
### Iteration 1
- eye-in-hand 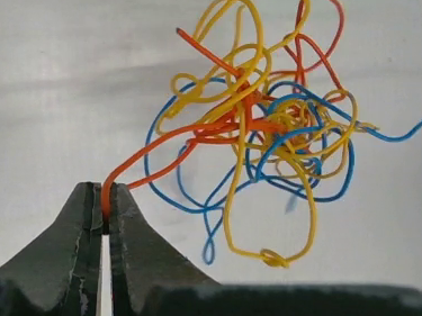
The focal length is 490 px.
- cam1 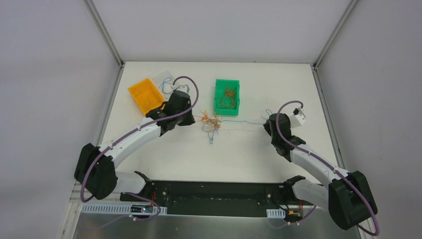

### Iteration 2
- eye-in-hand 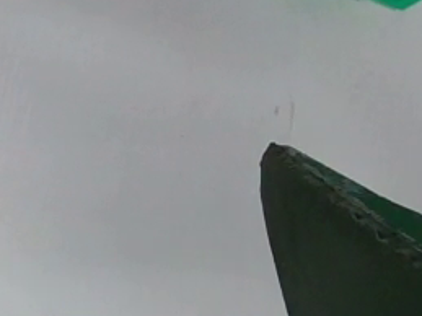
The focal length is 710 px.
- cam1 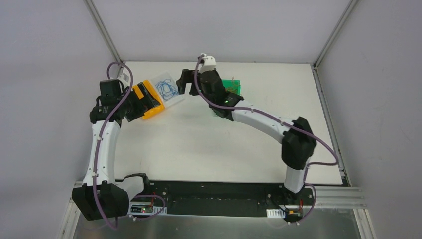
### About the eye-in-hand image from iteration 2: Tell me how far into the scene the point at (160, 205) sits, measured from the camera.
17.8 inches.

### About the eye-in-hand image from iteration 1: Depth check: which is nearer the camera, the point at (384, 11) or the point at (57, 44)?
The point at (57, 44).

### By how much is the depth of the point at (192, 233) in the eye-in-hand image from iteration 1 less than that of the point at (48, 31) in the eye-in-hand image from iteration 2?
2.8 inches.

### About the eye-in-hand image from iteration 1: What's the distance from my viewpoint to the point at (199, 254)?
11.7 inches.

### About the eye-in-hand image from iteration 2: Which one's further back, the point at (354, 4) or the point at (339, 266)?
The point at (354, 4).

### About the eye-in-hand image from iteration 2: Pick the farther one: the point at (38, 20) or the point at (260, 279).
The point at (260, 279).

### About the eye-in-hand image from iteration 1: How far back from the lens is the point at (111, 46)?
9.6 inches.

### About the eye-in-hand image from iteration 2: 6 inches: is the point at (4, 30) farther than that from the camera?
Yes.

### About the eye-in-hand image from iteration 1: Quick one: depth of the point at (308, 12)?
11.4 inches.

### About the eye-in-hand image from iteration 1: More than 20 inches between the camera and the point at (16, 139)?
No.

